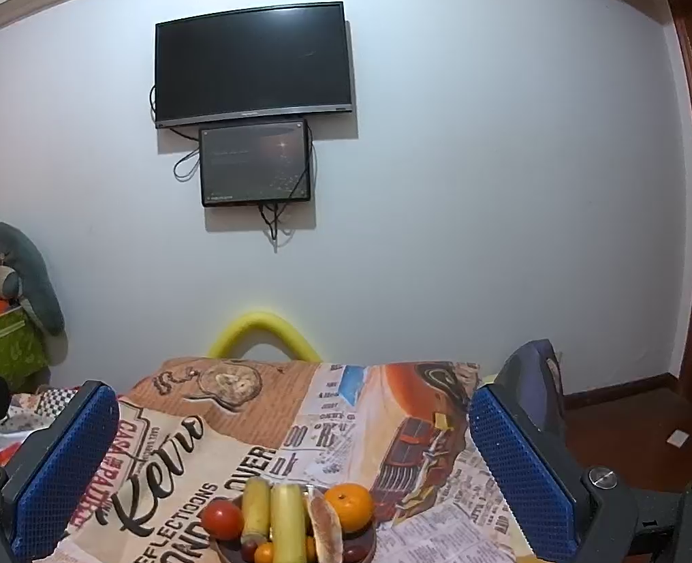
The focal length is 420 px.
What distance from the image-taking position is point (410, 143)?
4.875 feet

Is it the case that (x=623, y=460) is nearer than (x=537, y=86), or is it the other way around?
(x=623, y=460)

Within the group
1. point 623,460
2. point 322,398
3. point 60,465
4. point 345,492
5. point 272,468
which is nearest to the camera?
point 60,465

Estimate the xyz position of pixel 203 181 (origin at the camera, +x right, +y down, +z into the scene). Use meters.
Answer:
(-0.497, -0.354, 1.398)

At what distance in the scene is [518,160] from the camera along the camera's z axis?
1516 millimetres

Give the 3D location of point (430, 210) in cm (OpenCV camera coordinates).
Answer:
(31.6, -26.2, 153.4)

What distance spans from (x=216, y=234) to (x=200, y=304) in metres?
0.282

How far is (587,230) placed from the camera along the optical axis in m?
1.584

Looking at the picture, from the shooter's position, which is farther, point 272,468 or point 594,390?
point 594,390

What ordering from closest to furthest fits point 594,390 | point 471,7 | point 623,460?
point 623,460 < point 471,7 < point 594,390

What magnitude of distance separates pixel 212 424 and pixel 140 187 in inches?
45.19

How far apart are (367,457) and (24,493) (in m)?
0.598

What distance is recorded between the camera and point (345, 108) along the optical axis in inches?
54.77

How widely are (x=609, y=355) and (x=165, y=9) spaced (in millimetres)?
2479

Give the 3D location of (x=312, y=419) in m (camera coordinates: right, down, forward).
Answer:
(-0.056, 0.247, 0.725)

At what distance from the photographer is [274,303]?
1.573 m

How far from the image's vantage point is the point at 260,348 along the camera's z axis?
158.6 cm

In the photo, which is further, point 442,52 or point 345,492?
point 442,52

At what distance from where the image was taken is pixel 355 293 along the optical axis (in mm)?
1579

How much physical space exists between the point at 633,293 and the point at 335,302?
4.639 feet

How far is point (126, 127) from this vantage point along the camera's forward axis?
55.75 inches

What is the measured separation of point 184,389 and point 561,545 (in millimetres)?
775

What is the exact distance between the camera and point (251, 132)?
1377mm
